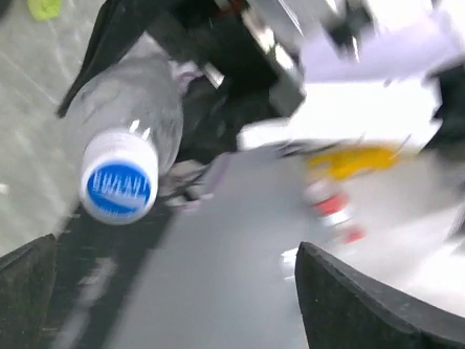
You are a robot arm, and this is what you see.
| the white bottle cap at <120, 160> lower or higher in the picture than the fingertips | higher |
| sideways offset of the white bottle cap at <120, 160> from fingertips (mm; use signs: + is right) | -21 |
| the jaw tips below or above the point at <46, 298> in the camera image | above |
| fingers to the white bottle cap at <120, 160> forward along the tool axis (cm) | 2.7 |
